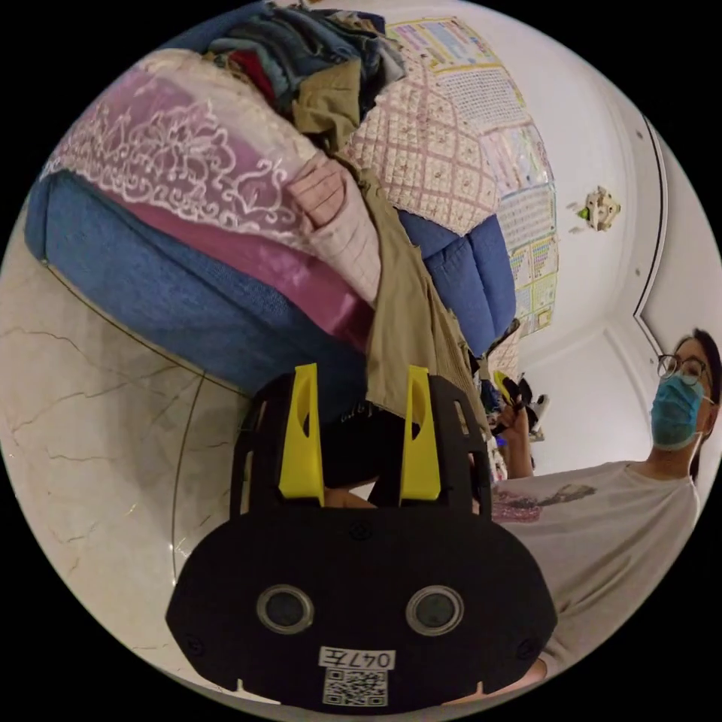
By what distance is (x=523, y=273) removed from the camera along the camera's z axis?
6.726ft

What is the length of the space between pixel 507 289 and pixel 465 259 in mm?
799

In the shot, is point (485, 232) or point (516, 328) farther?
point (516, 328)

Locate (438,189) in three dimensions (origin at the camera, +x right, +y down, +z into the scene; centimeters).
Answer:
(42.3, -103.3, 91.6)

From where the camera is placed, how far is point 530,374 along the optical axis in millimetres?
3584

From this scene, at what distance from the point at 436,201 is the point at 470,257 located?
57.1cm

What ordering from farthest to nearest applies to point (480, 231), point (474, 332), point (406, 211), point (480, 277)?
point (474, 332) → point (480, 277) → point (480, 231) → point (406, 211)

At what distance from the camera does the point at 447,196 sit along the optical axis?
960 mm

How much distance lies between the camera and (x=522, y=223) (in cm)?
151.6

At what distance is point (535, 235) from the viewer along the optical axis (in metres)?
1.59

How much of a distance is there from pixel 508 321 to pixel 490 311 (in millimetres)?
469

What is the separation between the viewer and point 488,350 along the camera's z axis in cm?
239.7

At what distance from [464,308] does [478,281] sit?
26.8 centimetres

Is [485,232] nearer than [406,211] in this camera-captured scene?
No

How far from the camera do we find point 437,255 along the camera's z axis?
133.6 centimetres

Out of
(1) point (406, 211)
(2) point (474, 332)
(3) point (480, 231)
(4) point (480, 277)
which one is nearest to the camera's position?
(1) point (406, 211)

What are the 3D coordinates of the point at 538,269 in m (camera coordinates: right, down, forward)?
(2.188, -1.247, 1.954)

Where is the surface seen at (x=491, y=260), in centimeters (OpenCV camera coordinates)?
(106.5, -90.6, 145.6)

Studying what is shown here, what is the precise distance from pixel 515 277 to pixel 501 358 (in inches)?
42.74

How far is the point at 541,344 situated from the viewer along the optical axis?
3.25m

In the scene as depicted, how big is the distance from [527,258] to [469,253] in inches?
51.59

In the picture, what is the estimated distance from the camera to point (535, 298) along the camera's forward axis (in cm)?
236.7

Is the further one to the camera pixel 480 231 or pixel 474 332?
pixel 474 332
